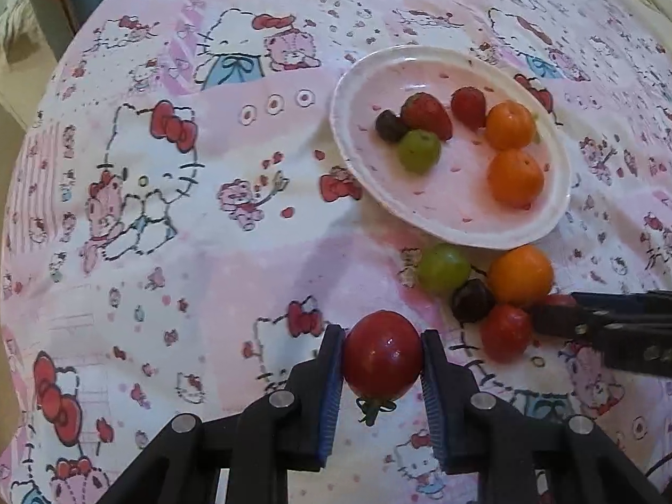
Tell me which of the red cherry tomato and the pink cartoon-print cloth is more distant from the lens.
the pink cartoon-print cloth
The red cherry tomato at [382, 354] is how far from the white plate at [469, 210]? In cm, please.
~15.5 centimetres
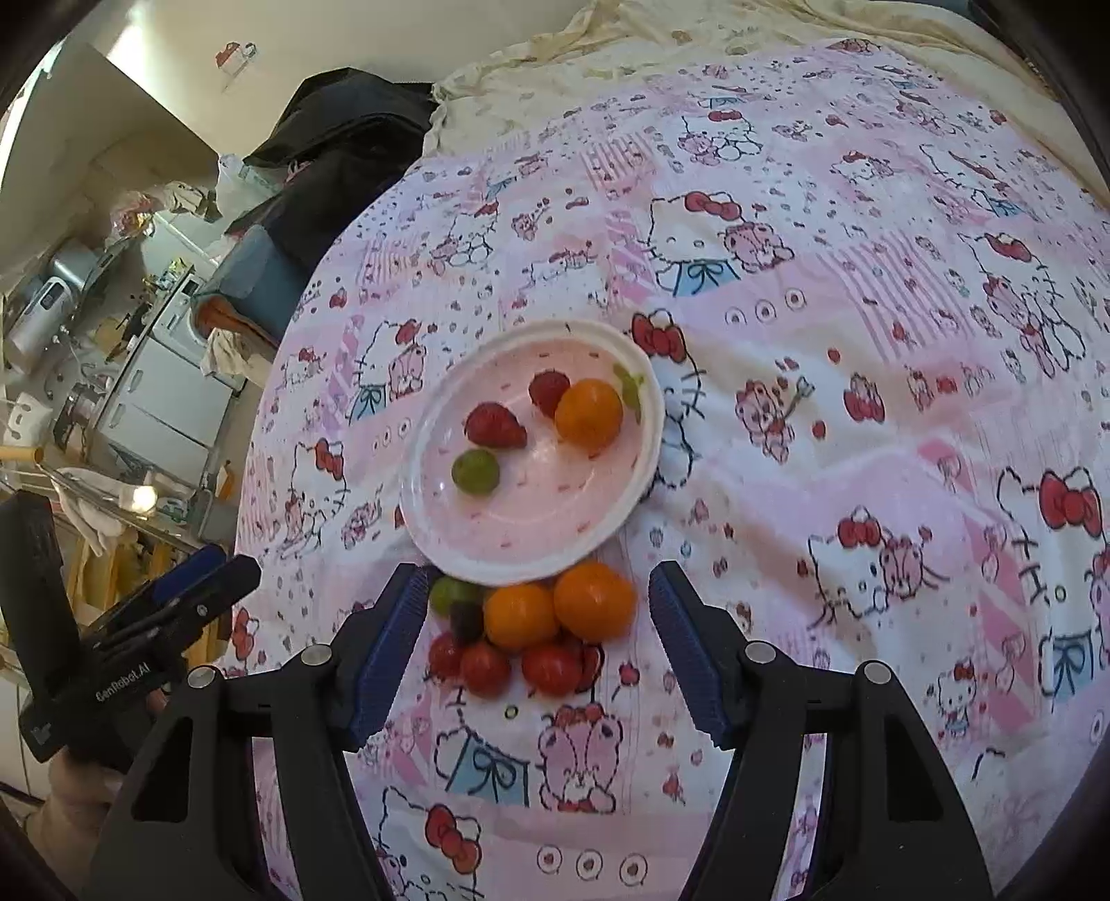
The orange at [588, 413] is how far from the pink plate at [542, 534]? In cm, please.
~8.1 centimetres
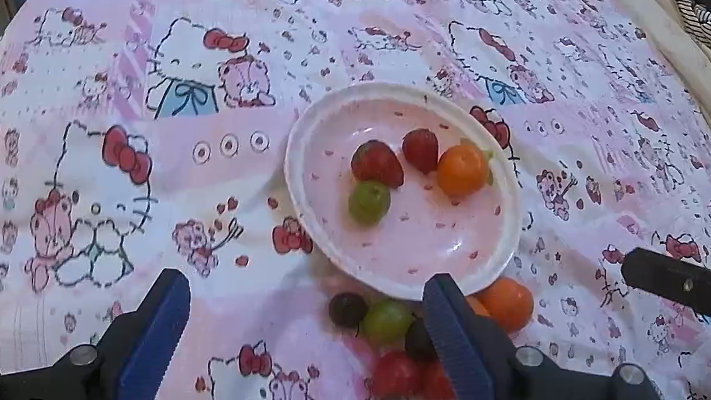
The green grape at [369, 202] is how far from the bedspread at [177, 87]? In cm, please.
~18.3 centimetres
